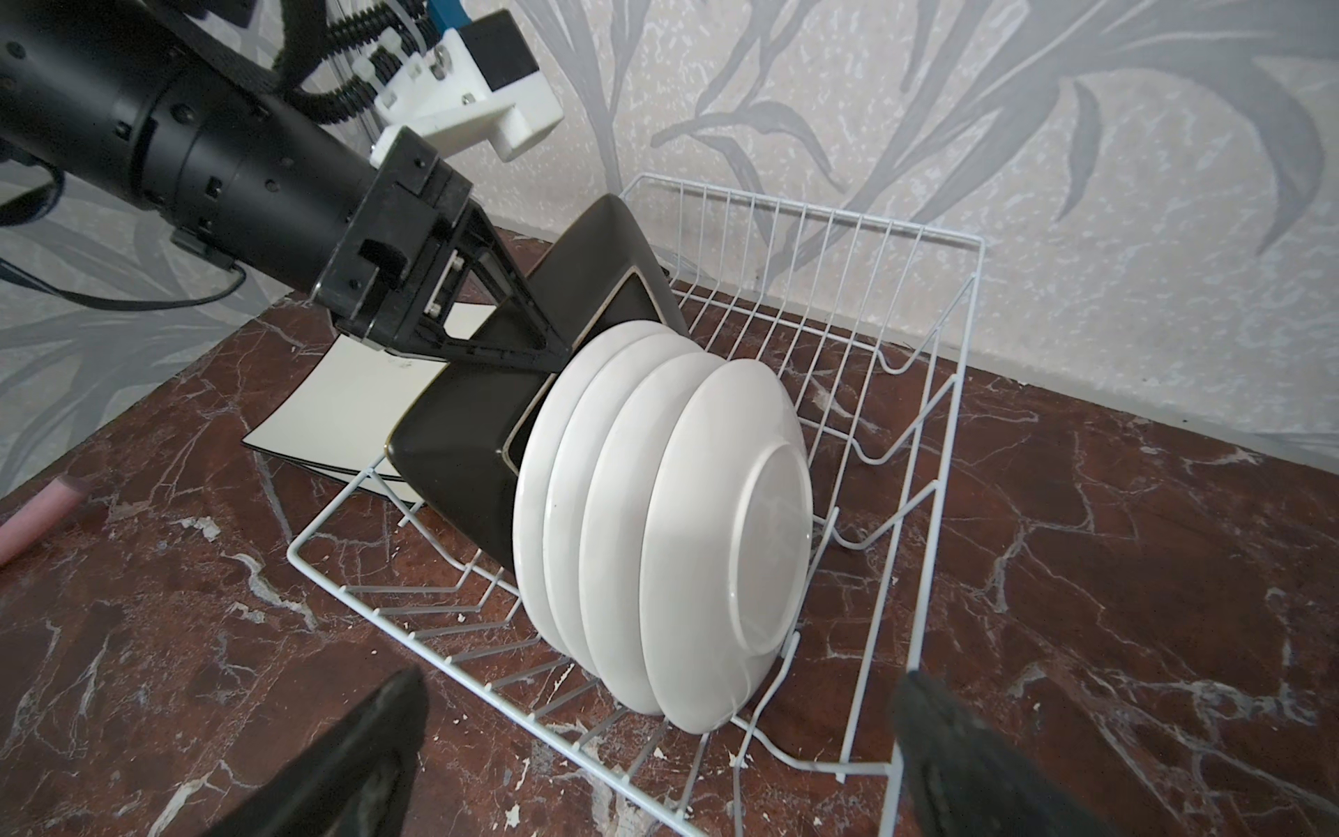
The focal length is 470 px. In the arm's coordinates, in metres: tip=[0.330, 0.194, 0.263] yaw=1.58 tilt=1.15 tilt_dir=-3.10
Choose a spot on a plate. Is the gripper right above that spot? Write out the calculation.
Plate: at (648, 416)
Going straight down, the gripper lands at: (679, 788)
Offset right in the picture ≈ -0.004 m
Offset up in the picture ≈ 0.127 m
Picture right, in the arm's axes = (cos(yaw), sin(yaw)) = (cos(1.58), sin(1.58)) = (-0.009, 1.000)
Picture up, in the arm's axes = (-sin(yaw), cos(yaw)) = (-1.000, -0.009)
Move = offset right × picture right + offset up × picture up = -0.004 × (-0.009, 1.000) + 0.127 × (-1.000, -0.009) = (-0.127, -0.005) m
Target = tip + move = (0.330, 0.194) + (-0.127, -0.005) = (0.203, 0.189) m
Distance to move = √((-0.127)² + (-0.005)²) = 0.127 m
Lined up (within 0.02 m)? 0.127 ≥ 0.02, so no
